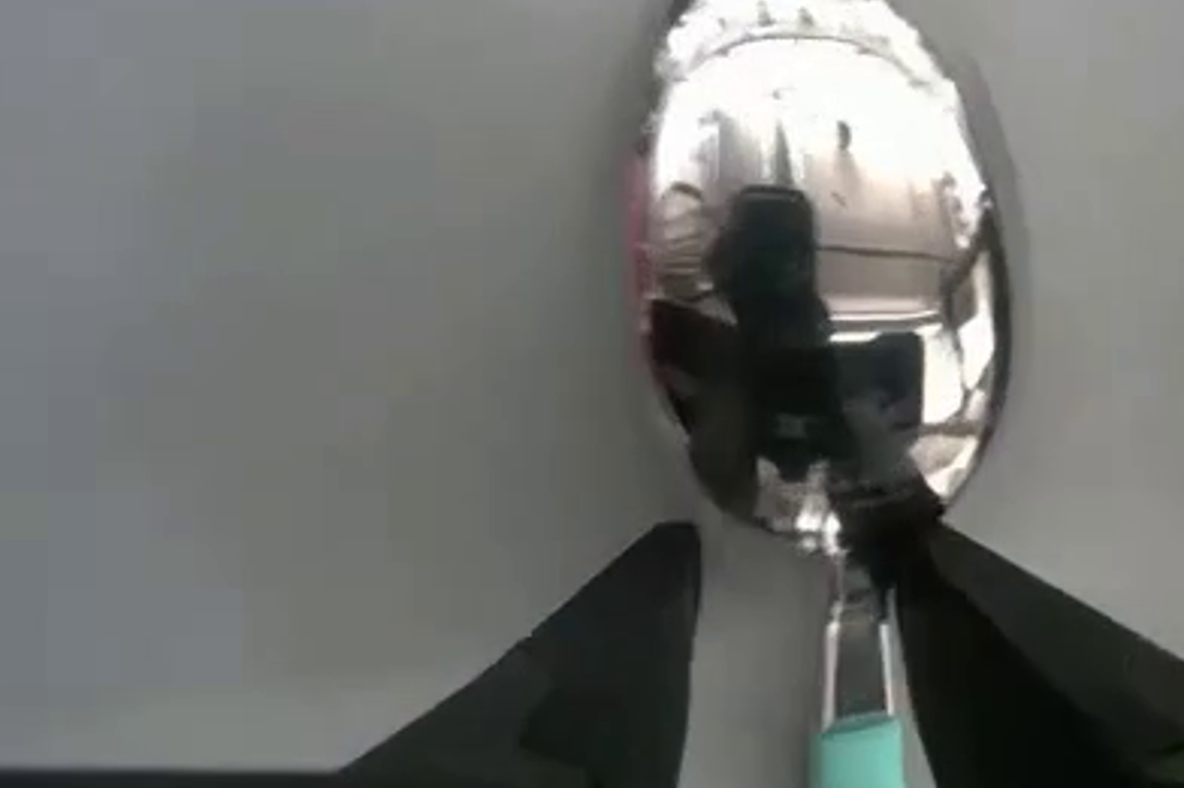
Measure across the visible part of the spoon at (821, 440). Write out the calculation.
True size ~ 2.9 cm
Opposite edges: (688, 450), (992, 428)
Size in the image = sqrt((992 - 688)**2 + (450 - 428)**2) = 305 px
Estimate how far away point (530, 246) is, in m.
0.09
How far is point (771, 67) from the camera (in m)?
0.08
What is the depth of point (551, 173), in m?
0.09
